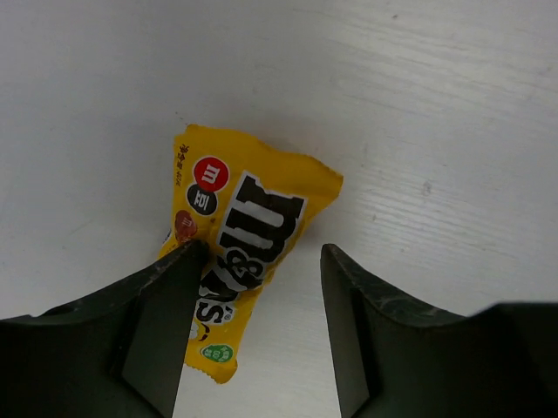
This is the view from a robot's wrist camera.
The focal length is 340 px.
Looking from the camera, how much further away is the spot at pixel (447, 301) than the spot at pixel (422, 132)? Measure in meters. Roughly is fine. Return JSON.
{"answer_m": 0.03}
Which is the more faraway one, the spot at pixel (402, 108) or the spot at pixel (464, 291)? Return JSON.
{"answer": "spot at pixel (464, 291)"}
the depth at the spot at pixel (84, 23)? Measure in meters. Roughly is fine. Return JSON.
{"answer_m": 0.13}
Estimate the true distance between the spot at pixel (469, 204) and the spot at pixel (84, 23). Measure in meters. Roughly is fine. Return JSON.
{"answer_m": 0.18}
